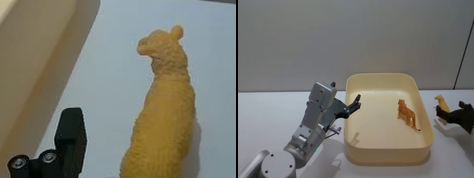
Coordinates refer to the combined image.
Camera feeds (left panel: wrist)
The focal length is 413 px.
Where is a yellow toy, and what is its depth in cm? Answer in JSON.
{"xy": [158, 92], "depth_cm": 20.0}
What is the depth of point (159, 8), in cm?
32.6
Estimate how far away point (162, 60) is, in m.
0.208
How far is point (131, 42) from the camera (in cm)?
29.7
